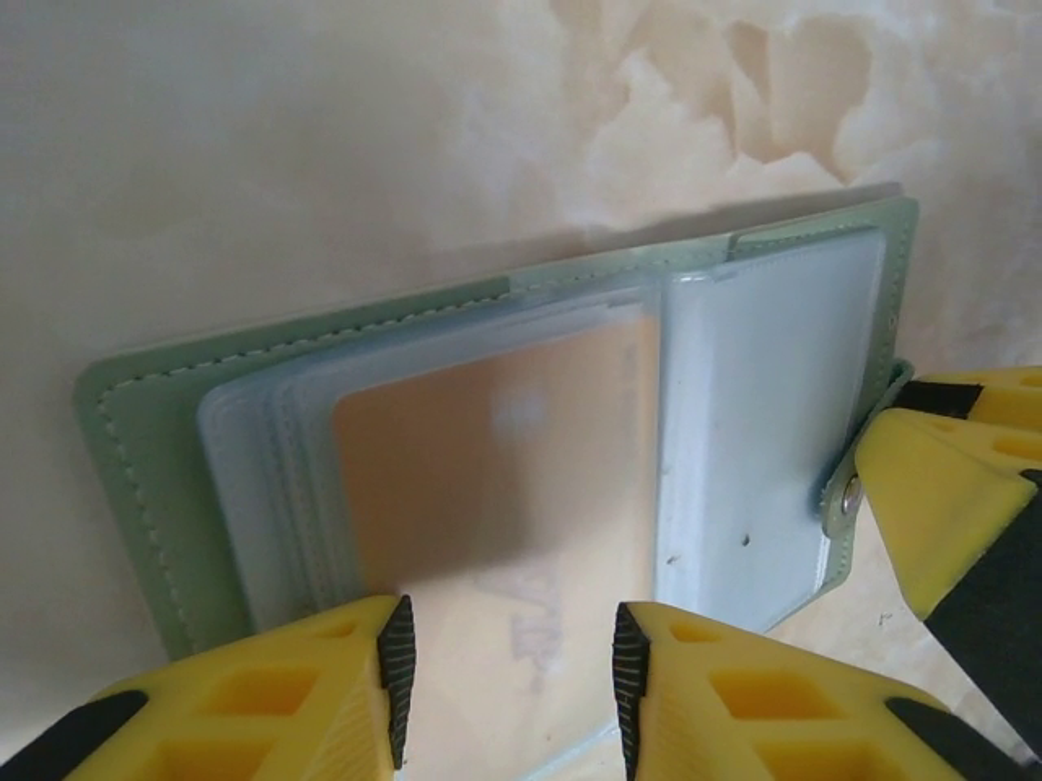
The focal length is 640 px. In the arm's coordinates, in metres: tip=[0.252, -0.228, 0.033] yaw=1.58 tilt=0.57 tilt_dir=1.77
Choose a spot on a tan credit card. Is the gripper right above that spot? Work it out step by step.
Tan credit card: pixel (487, 438)
Going straight down, the gripper lands at: (461, 571)
Offset right in the picture ≈ 0.005 m
Offset up in the picture ≈ 0.024 m
Picture right, in the arm's axes = (cos(yaw), sin(yaw)) = (cos(1.58), sin(1.58)) = (-0.009, 1.000)
Picture up, in the arm's axes = (-sin(yaw), cos(yaw)) = (-1.000, -0.009)
Move = offset right · picture right + offset up · picture up = 0.005 · (-0.009, 1.000) + 0.024 · (-1.000, -0.009) = (-0.024, 0.005) m
Target = tip + move = (0.252, -0.228) + (-0.024, 0.005) = (0.228, -0.223) m
Length of the move = √((-0.024)² + 0.005²) = 0.025 m
Lined up (within 0.02 m)? 0.025 ≥ 0.02, so no
